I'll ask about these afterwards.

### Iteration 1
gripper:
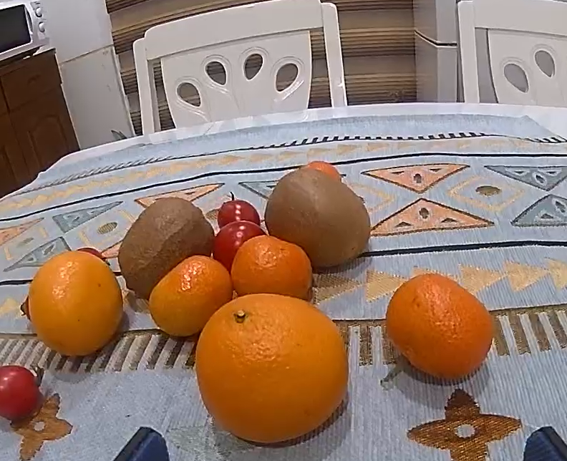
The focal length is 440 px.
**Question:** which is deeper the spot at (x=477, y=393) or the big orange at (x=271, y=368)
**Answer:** The spot at (x=477, y=393)

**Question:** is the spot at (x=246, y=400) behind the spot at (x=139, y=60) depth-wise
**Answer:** Nope

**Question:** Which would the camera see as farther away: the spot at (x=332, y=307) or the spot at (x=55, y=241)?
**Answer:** The spot at (x=55, y=241)

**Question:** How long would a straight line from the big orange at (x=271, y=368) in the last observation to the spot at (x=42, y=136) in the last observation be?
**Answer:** Around 181.5cm


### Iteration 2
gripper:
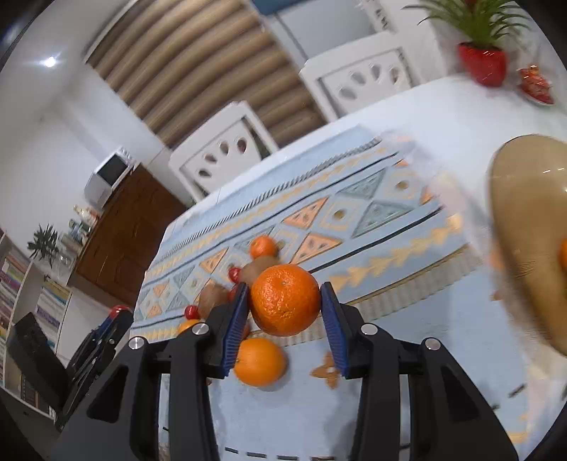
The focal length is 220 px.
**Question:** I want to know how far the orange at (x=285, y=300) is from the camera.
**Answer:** Around 11.0cm

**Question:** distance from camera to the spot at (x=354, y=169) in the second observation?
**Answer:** Around 32.9cm


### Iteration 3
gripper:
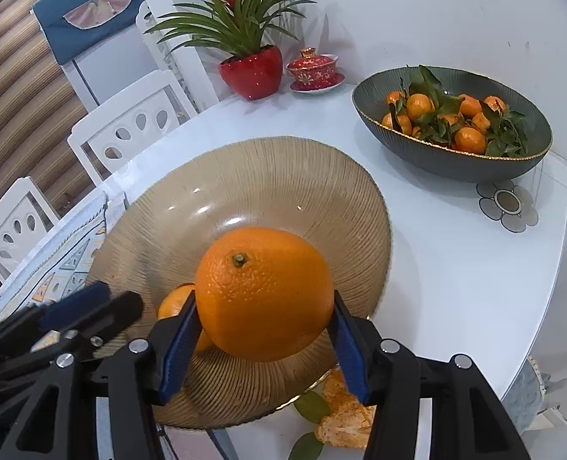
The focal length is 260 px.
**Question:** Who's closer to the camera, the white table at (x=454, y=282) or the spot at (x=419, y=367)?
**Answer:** The spot at (x=419, y=367)

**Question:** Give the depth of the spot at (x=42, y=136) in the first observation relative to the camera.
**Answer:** Around 159.4cm

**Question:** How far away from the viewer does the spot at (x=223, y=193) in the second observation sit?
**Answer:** Around 59.7cm


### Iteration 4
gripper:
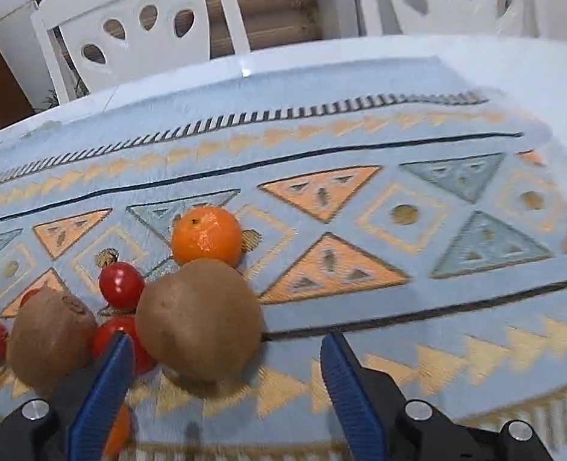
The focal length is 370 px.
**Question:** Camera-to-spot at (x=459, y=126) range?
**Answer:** Around 26.8cm

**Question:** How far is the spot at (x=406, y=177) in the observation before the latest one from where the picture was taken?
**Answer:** Around 27.7cm

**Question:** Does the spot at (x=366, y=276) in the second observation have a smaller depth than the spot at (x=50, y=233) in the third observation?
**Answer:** Yep

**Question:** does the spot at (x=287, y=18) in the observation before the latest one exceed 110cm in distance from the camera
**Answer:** Nope

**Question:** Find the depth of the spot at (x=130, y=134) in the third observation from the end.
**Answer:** Around 146.6cm

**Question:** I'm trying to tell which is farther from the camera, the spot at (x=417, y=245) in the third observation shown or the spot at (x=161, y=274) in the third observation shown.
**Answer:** The spot at (x=161, y=274) in the third observation shown

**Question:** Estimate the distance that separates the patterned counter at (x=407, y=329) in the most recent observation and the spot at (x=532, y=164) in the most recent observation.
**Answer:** Around 16.9cm

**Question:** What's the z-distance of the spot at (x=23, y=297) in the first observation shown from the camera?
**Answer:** Around 28.8cm

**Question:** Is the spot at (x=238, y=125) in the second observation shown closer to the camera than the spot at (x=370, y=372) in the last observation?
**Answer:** Nope

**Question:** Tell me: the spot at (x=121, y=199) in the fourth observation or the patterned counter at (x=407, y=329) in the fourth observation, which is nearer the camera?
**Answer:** The patterned counter at (x=407, y=329) in the fourth observation

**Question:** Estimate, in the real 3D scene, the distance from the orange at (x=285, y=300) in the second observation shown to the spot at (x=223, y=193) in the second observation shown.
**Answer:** Around 53.9cm

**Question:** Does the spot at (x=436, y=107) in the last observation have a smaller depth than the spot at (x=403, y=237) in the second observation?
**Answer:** Nope

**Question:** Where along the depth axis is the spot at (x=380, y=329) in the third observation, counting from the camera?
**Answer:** Around 18.1cm

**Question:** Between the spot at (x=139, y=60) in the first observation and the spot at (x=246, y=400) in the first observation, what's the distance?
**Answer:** Around 75.6cm

